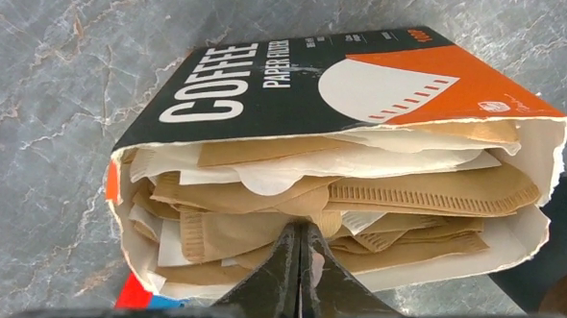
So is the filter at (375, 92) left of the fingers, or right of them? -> right
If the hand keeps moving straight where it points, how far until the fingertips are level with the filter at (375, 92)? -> 3.1 cm
